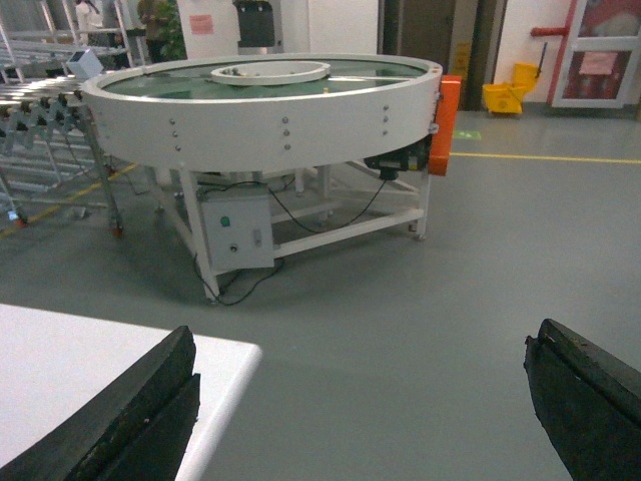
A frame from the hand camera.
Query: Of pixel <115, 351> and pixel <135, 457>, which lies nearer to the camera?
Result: Looks like pixel <135, 457>.
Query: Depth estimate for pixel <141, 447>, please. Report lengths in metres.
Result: Maybe 0.08 meters.
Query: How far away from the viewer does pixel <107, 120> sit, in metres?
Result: The depth is 1.48 meters.
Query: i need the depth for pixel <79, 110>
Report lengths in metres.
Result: About 1.90 meters from the camera.
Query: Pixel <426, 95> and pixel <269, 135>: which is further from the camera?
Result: Pixel <426, 95>, by depth.
